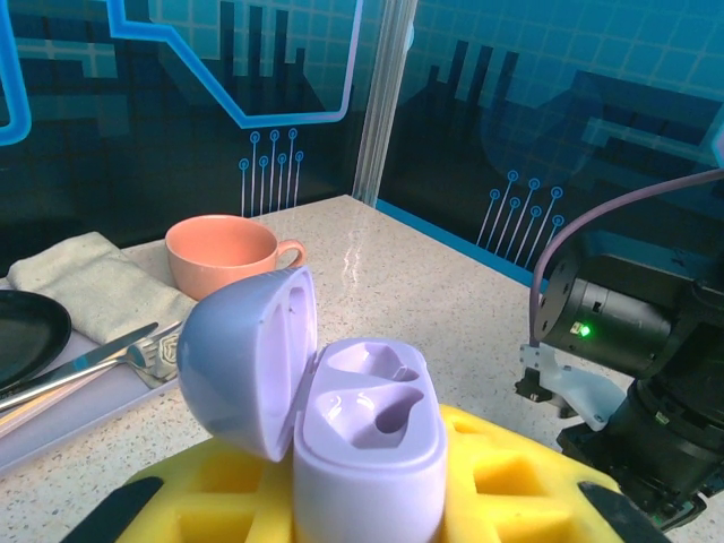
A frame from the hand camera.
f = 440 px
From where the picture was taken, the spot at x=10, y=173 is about 0.45 meters away.
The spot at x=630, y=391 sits 0.27 meters from the camera.
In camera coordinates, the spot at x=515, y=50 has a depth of 0.64 meters.
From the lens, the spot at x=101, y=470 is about 0.31 meters away.
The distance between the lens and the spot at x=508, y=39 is 0.64 meters.
